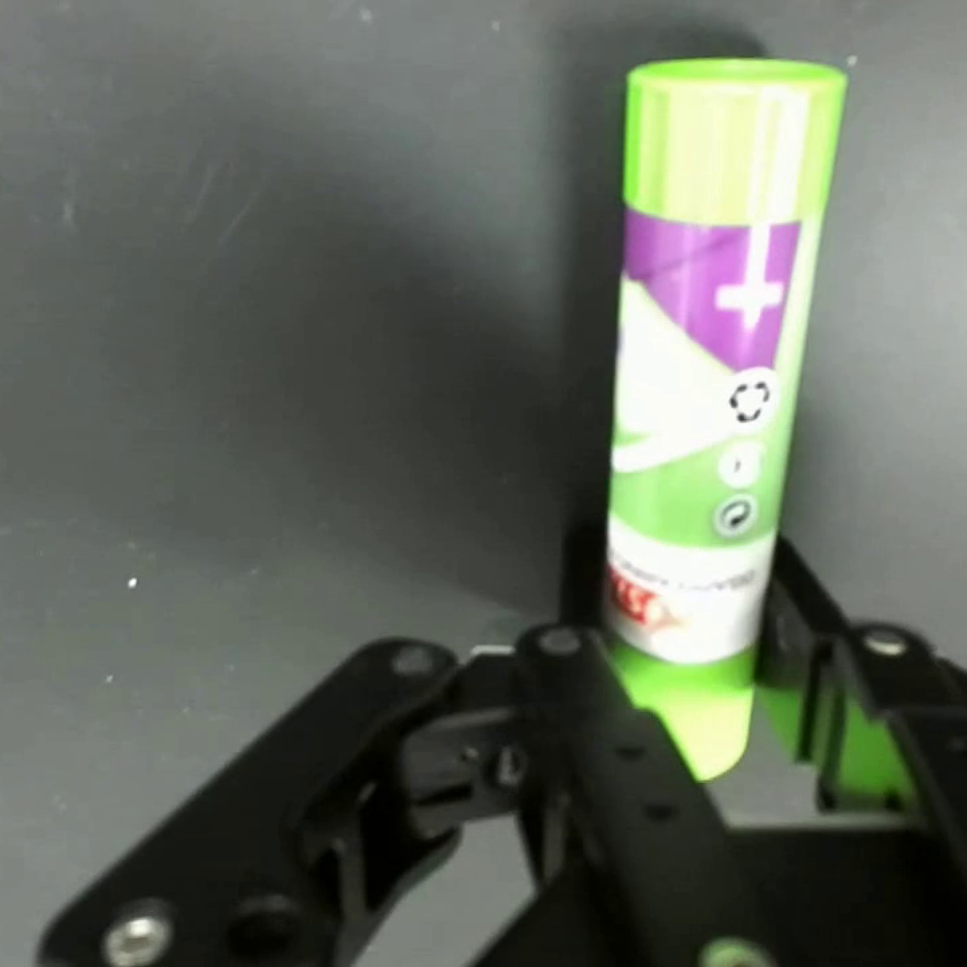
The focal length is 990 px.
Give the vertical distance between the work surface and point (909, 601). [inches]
0.0
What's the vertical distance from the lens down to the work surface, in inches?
5.7
